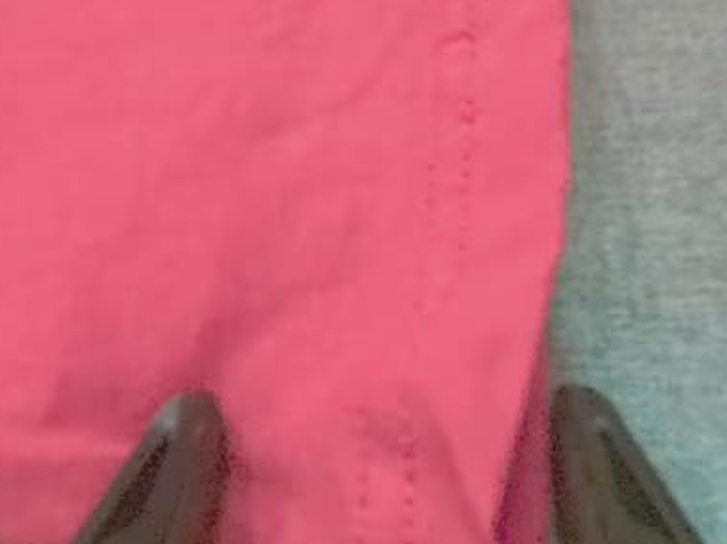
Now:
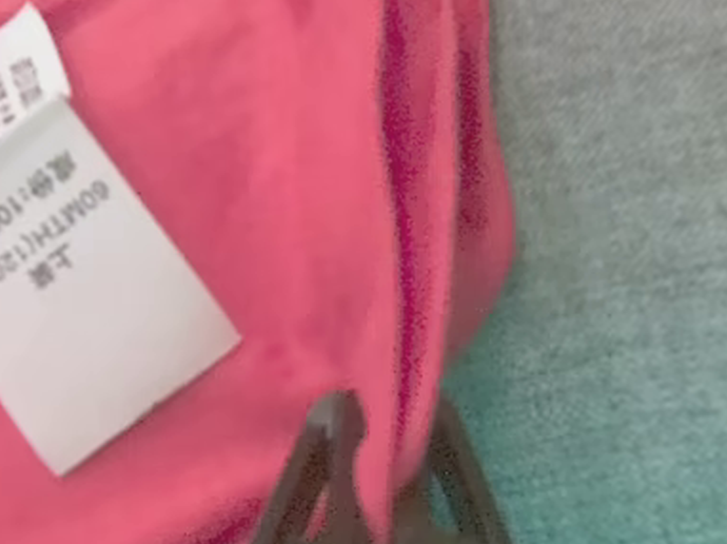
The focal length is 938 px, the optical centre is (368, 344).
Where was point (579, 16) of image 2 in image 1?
out of view
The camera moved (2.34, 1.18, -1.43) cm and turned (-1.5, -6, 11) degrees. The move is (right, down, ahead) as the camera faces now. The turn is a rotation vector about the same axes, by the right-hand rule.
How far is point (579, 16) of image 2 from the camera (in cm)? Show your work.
In image 1: out of view, so can't triangulate
Depth by eye ≈ 12.1 cm
